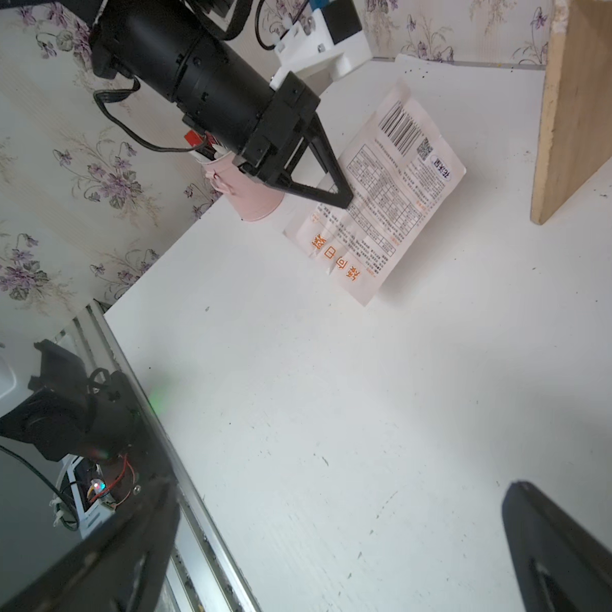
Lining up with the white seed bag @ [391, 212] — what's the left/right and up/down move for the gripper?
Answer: Correction is 2.2 inches right and 0.5 inches up.
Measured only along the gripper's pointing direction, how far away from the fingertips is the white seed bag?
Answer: About 10.9 inches, forward only.
